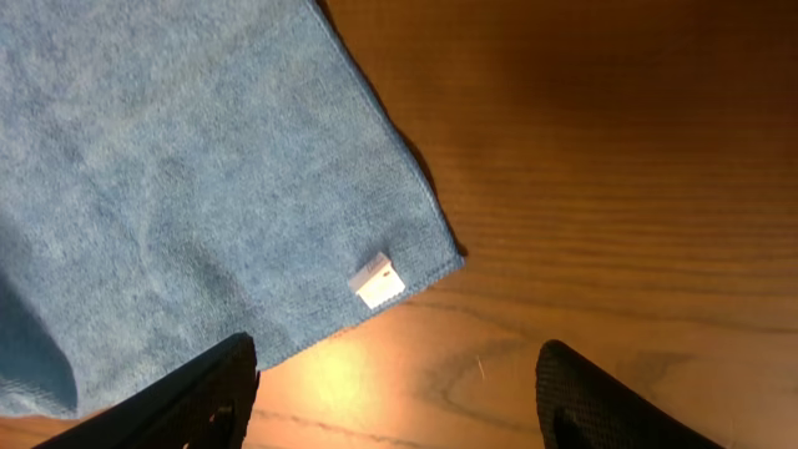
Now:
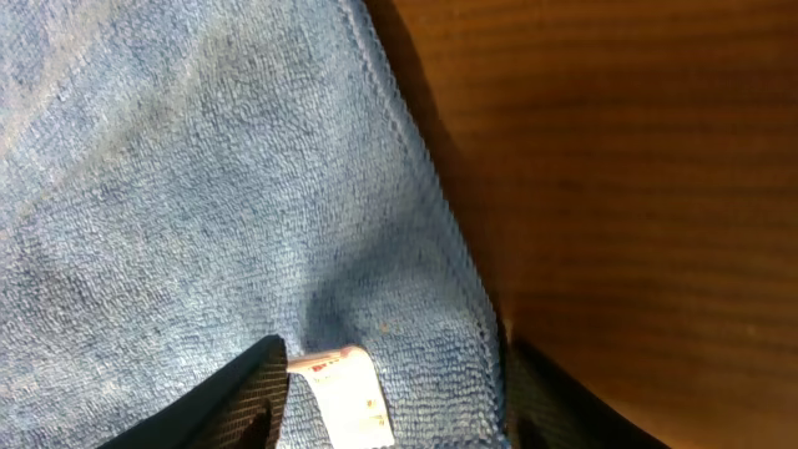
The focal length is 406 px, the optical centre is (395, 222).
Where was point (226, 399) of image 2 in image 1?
on the gripper
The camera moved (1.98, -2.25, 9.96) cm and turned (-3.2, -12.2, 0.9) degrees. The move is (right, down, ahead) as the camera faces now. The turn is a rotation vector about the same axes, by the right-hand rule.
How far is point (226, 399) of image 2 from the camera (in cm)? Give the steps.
Same point in image 1: it moves with the camera, so can't triangulate
Depth by eye ≈ 7.4 cm
